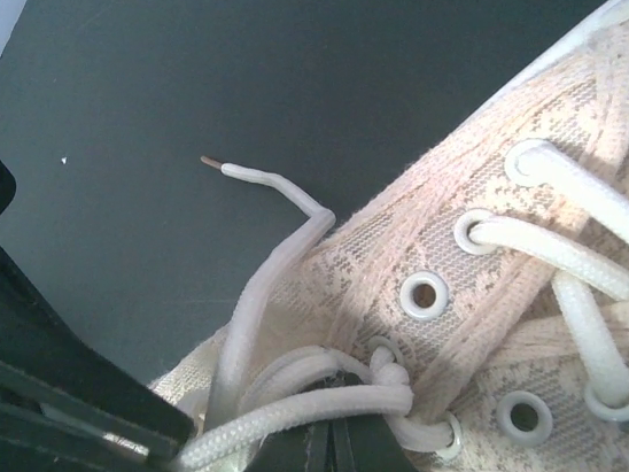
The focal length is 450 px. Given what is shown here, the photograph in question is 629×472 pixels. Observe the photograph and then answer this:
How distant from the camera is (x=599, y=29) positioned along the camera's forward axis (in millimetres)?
80

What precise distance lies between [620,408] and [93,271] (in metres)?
0.262

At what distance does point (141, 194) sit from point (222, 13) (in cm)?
10.6

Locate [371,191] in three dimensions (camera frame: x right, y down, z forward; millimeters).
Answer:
(20, -16, 157)

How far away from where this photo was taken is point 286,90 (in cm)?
19.5

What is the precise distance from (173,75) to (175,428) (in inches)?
9.05

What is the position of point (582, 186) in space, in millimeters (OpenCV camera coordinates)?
(43, -8, 71)

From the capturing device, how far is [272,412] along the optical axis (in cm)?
6.7

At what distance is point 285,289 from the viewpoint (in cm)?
9.5

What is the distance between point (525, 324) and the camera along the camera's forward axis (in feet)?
0.251

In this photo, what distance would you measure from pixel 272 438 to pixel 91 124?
0.302 meters

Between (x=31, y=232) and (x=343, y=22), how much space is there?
27.6 cm

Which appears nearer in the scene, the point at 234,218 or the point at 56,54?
the point at 234,218

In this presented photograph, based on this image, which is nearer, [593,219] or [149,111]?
[593,219]

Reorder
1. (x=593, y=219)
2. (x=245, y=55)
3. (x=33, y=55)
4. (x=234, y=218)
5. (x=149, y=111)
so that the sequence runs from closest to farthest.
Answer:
(x=593, y=219), (x=234, y=218), (x=245, y=55), (x=149, y=111), (x=33, y=55)

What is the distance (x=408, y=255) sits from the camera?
86mm

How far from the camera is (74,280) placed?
272mm

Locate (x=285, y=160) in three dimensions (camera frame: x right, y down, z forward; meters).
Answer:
(-0.012, -0.031, 0.186)

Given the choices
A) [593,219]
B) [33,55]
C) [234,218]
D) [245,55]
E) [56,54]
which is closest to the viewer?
[593,219]

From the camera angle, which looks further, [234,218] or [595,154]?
[234,218]

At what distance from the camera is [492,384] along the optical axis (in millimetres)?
78

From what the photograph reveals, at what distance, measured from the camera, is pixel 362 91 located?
0.169 meters
